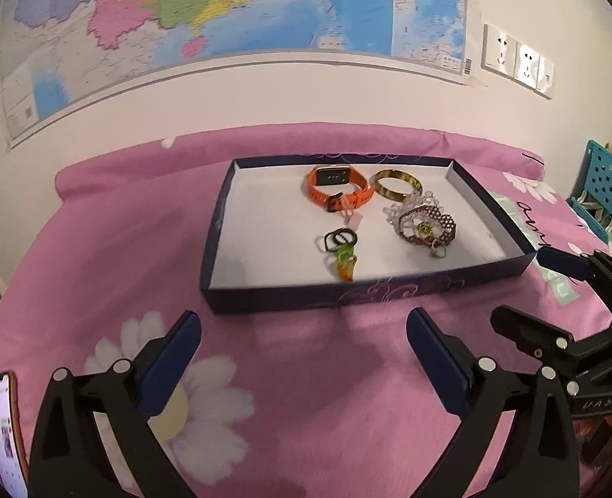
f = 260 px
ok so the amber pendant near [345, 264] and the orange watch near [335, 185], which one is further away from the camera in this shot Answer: The orange watch
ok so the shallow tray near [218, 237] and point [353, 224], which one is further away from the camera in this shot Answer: Point [353, 224]
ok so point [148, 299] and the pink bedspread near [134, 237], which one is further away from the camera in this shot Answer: The pink bedspread near [134, 237]
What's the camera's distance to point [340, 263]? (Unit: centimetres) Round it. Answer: 19cm
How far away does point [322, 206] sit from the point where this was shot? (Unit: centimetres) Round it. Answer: 26cm
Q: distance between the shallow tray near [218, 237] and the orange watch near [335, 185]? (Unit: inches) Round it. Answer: 6in
